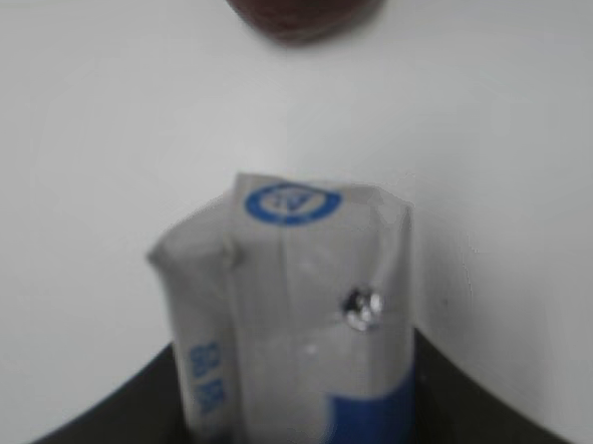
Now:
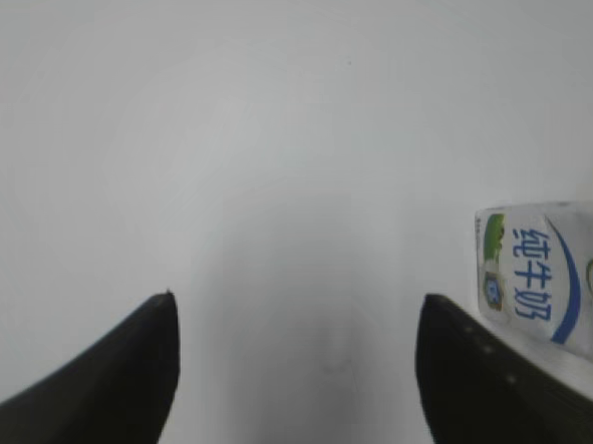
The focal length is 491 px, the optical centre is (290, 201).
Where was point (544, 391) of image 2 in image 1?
on the gripper
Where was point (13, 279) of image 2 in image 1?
out of view
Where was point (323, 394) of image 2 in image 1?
out of view
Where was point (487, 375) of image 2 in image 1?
on the gripper
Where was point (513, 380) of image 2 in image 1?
on the gripper
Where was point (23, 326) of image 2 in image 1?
out of view
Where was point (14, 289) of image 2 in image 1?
out of view
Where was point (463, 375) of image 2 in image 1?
on the gripper
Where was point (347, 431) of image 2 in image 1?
out of view
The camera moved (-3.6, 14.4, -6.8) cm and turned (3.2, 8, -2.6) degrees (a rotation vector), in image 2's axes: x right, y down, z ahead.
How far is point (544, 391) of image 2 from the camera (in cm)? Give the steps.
Match in image 1: it moves with the camera, so can't triangulate
Estimated depth: about 7.8 cm
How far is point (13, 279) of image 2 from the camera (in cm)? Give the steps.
Match in image 1: out of view, so can't triangulate
Estimated depth: about 28.1 cm
